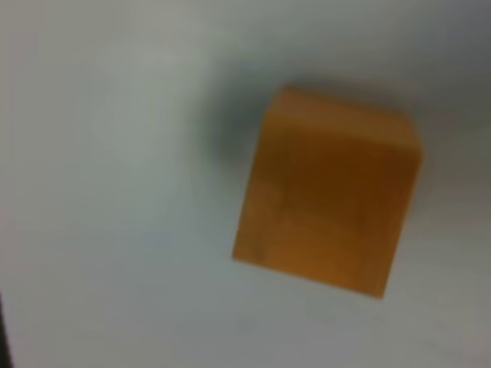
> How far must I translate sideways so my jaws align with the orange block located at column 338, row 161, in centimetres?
Right: 2.0 centimetres
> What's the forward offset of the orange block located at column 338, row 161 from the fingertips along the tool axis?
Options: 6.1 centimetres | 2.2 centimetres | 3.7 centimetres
3.7 centimetres
